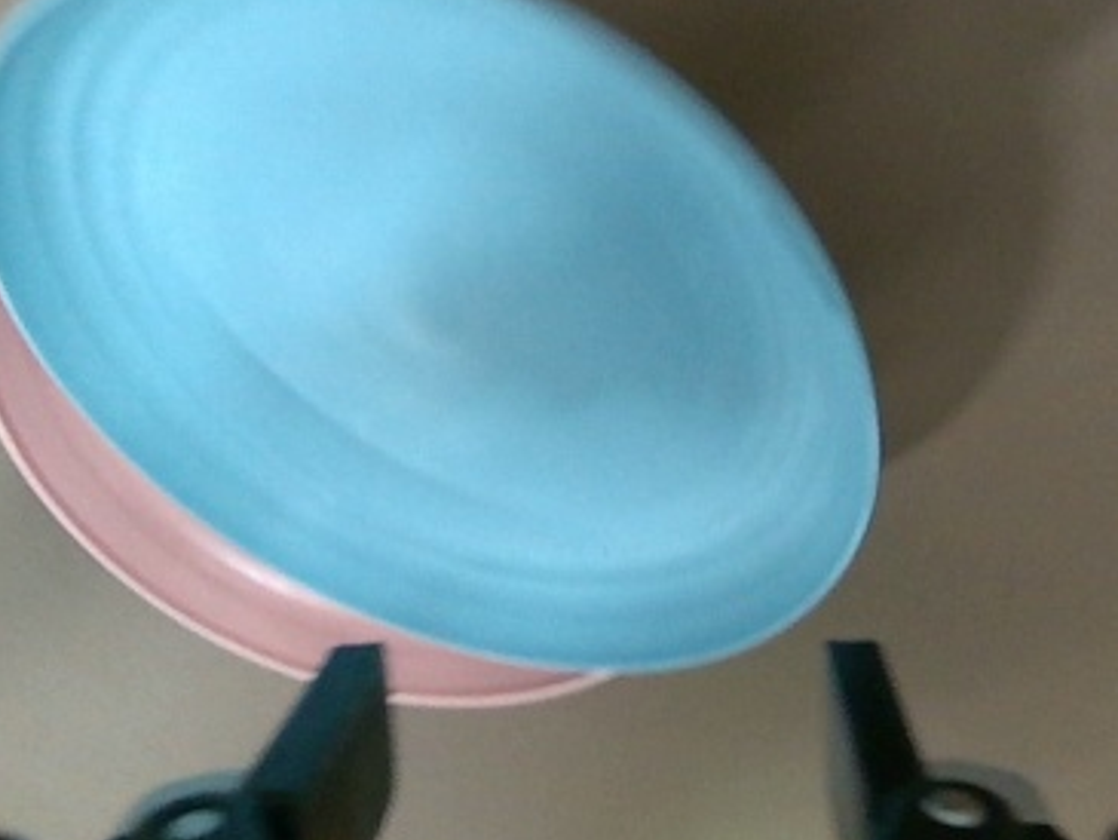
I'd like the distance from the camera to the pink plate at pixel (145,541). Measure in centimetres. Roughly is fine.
Roughly 34 cm from the viewpoint.
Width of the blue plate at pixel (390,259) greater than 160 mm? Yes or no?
Yes.
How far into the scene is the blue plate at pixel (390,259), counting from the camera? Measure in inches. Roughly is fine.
It's 11 in away.
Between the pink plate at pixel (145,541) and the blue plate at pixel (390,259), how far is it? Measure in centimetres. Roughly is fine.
approx 14 cm
